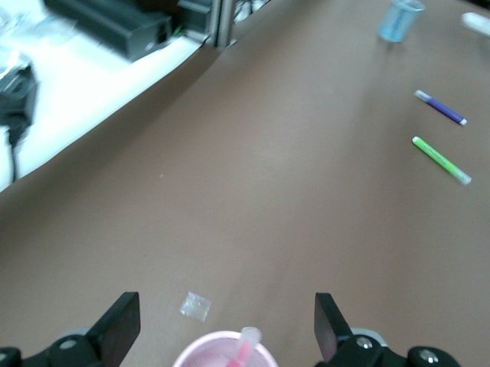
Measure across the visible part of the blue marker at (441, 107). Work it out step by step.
Actual size: about 13.4 cm
Endpoints: (416, 91), (465, 123)
Apparent size = sqrt((465 - 416)^2 + (123 - 91)^2) = 59 px
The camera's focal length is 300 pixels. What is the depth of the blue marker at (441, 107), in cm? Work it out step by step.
Depth = focal length * actual size / apparent size = 300 * 13.4 / 59 = 68.1 cm
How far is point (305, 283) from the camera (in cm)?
38.8
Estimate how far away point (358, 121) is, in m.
0.624
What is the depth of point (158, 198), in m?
0.420
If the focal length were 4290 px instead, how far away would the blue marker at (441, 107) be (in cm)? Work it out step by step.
Depth = focal length * actual size / apparent size = 4290 * 13.4 / 59 = 974.3 cm
